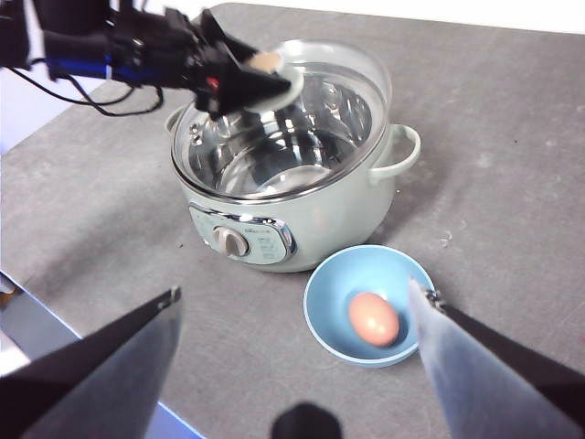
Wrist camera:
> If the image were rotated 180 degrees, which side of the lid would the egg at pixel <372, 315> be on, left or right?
Left
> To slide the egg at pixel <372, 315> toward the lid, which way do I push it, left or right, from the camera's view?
Left
